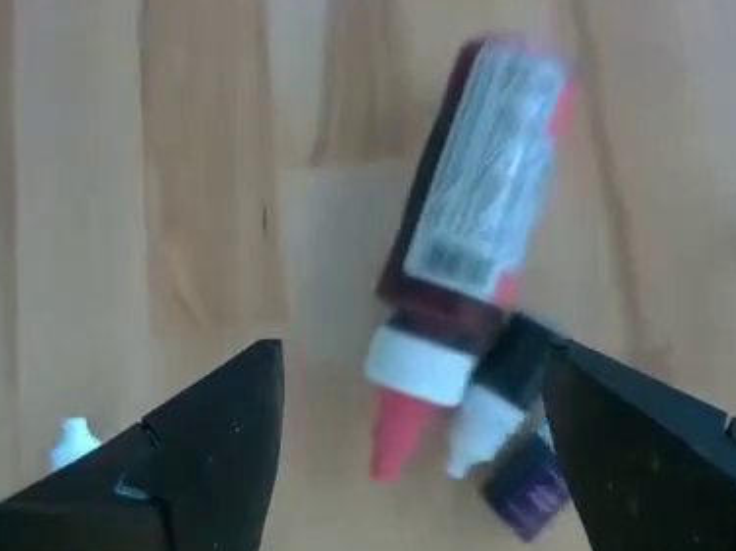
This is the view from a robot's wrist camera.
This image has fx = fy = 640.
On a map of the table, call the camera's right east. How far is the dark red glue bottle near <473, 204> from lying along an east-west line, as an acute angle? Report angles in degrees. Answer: 72°
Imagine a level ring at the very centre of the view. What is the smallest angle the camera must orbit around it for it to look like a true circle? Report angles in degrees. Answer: 8°
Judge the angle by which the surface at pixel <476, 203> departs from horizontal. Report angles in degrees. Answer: 3°
